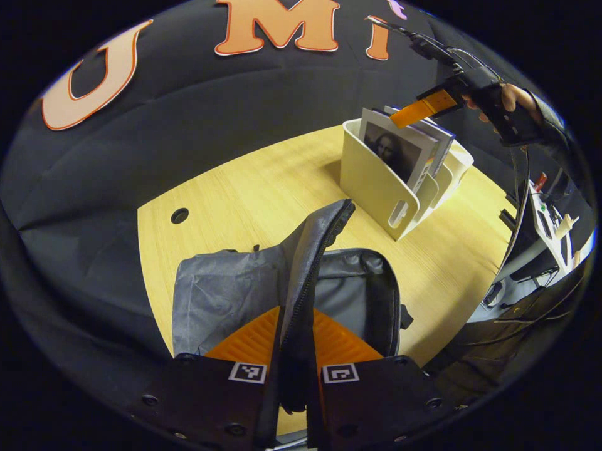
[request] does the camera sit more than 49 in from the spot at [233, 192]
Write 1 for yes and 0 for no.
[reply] 0
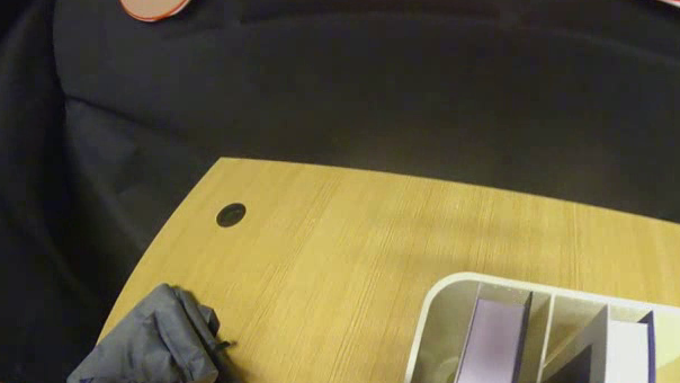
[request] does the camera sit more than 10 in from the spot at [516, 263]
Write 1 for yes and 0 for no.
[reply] 1
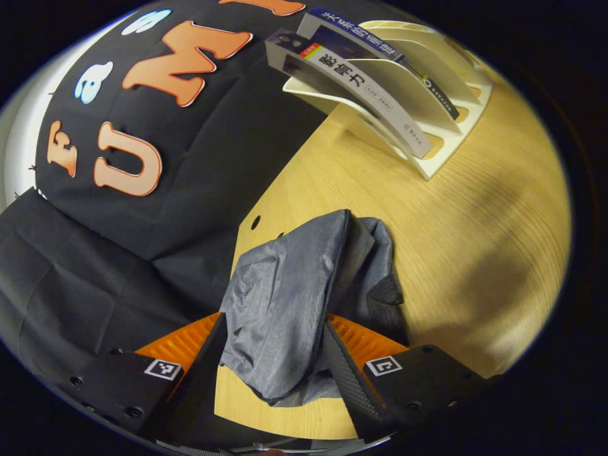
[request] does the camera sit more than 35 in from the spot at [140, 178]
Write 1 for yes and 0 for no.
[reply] 0
